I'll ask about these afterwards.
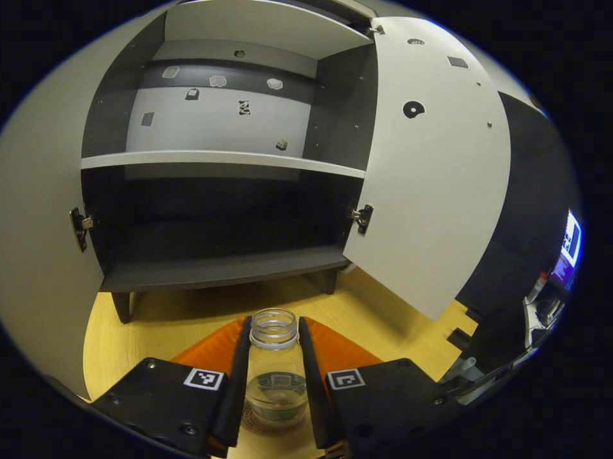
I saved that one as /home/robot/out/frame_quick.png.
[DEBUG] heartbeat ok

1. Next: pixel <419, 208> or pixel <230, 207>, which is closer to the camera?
Checking pixel <419, 208> against pixel <230, 207>, the one with less depth is pixel <419, 208>.
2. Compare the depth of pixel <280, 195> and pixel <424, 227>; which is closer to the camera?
For pixel <280, 195> versus pixel <424, 227>, closer to the camera is pixel <424, 227>.
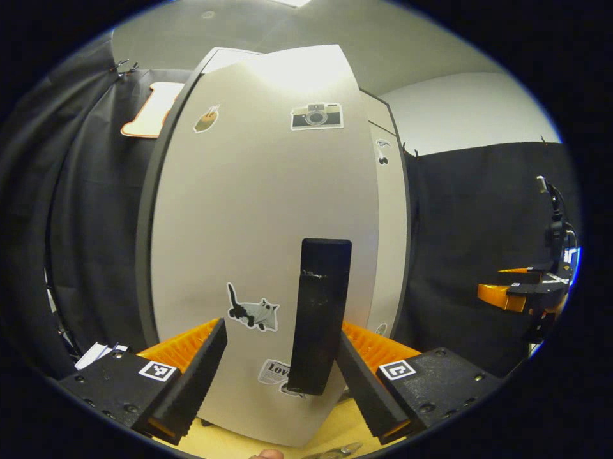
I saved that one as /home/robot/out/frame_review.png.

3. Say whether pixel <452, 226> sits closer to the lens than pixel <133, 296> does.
No
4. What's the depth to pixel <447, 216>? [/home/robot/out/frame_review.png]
Looking through the camera, pixel <447, 216> is about 60.2 cm away.
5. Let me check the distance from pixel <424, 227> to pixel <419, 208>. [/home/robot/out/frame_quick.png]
The estimated distance from pixel <419, 208> to pixel <424, 227> is 3.5 cm.
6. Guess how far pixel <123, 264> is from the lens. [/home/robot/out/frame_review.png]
Pixel <123, 264> lies at roughly 42.6 cm from the camera.
